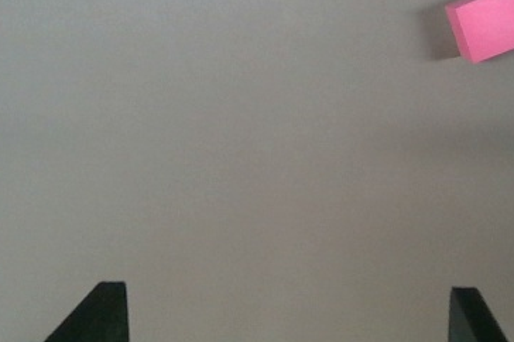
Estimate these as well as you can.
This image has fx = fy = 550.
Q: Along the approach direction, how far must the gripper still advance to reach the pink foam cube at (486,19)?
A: Approx. 39.1 cm.
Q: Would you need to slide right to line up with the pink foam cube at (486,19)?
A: yes
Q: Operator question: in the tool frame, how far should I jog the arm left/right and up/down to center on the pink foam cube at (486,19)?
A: Right by 17.1 cm, then up by 11.9 cm.
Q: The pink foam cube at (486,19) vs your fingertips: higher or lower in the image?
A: Higher.
